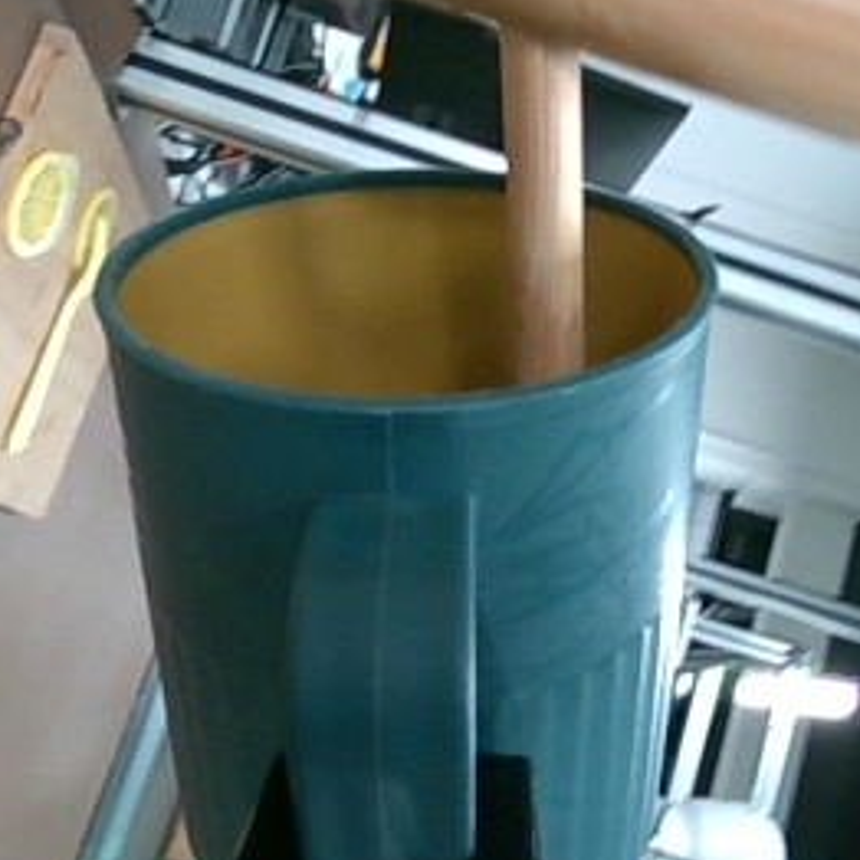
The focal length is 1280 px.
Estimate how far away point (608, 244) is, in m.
0.189
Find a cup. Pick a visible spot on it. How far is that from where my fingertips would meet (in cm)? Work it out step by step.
Where the fingertips would meet: pixel (399, 826), depth ≈ 16.4 cm
Cup: pixel (415, 553), depth ≈ 12.9 cm
Forward = object depth - fingertip depth = 12.9 - 16.4 = -3.5 cm
Right of the fingertips ≈ 0.4 cm
Down from the fingertips ≈ -4.1 cm
Total distance = sqrt(forward^2 + right^2 + down^2) = sqrt((-3.5)^2 + 0.4^2 + (-4.1)^2) = 5.4 cm
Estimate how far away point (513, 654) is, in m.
0.149
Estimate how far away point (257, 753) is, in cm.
15.9
